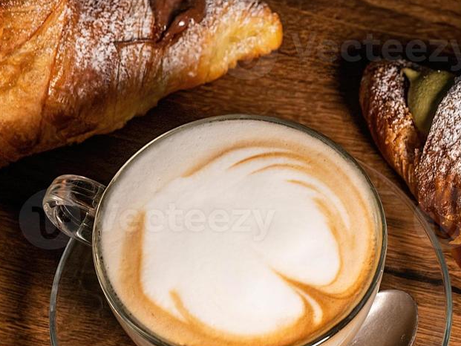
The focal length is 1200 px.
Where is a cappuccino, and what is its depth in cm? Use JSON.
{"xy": [240, 237], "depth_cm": 36.5}
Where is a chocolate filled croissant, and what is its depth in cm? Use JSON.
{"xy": [7, 76], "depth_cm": 44.2}
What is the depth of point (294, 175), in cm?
38.2
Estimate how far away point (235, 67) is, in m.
0.482
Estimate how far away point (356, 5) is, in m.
0.498
